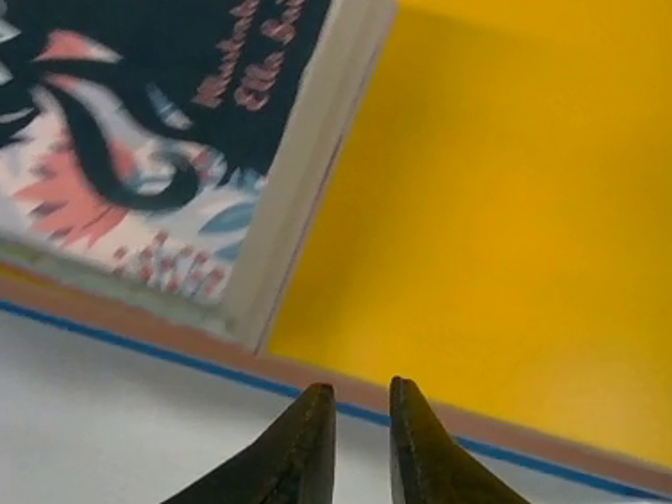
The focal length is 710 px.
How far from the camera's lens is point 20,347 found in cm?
51.7

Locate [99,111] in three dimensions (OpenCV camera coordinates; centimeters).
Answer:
(-5.4, -3.2, 16.9)

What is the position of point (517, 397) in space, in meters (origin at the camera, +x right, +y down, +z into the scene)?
(0.054, 0.044, 0.206)

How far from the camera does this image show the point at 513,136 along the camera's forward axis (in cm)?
23.0

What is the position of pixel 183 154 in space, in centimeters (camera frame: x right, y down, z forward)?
(-3.4, -2.2, 16.4)

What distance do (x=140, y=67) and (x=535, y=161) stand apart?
12.4 centimetres

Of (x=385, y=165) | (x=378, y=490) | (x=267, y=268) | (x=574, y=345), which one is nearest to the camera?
(x=267, y=268)

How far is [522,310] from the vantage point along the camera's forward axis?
0.213 metres

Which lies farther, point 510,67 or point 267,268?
point 510,67

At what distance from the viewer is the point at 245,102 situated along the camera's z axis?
0.165m

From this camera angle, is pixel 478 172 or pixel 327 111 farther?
pixel 478 172

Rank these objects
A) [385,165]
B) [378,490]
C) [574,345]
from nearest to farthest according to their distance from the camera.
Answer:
[574,345] → [385,165] → [378,490]

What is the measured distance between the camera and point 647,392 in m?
0.202

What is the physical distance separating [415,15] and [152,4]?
4.11 inches

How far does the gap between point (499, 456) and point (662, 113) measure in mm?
290

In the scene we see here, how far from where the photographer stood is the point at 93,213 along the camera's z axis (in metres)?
0.164

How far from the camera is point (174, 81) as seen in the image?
16.9 centimetres

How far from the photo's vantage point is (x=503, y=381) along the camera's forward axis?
20.8 centimetres

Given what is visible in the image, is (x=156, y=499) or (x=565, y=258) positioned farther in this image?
(x=156, y=499)

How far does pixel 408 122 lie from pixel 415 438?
150 millimetres

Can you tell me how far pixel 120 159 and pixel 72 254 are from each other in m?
0.024

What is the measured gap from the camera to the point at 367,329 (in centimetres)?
21.7

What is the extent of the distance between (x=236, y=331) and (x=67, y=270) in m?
0.041
